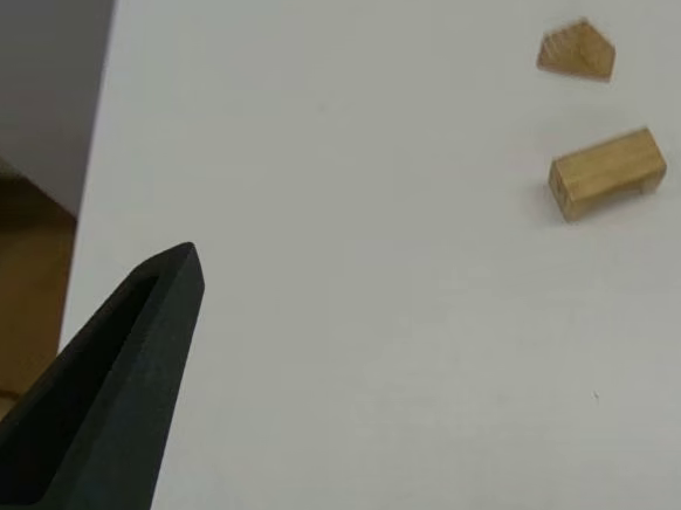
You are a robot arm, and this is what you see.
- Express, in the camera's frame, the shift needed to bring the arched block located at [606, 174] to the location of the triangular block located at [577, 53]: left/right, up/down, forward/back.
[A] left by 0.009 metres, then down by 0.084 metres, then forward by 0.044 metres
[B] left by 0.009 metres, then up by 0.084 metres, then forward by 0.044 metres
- B
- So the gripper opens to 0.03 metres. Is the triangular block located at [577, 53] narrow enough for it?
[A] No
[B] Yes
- A
